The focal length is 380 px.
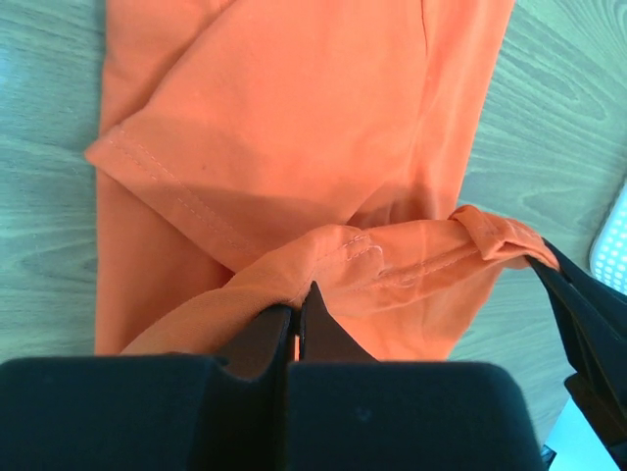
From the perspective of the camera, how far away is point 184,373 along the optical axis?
0.033 m

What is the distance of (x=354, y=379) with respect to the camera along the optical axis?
0.033 meters

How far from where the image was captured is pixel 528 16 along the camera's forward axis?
0.267m

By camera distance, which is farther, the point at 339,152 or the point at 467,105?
the point at 467,105

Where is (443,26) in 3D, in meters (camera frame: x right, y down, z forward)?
(0.073, -0.123, 0.219)

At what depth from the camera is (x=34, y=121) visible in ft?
0.483

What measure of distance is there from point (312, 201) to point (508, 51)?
7.44 inches

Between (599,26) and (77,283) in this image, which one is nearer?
(77,283)

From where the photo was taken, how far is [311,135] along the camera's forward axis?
0.199 meters

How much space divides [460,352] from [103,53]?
1.321 feet

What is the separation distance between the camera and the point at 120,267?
18.0 cm

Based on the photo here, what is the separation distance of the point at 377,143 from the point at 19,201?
175 mm

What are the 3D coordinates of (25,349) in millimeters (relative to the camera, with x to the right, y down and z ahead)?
(-137, 51, 178)

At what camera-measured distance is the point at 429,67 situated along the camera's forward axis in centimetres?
22.2

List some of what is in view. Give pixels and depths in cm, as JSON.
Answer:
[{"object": "orange t-shirt", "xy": [294, 128], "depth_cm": 19.2}]

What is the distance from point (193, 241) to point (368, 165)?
108 mm

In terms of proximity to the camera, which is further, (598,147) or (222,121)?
(598,147)

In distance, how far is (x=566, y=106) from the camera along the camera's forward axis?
13.15 inches
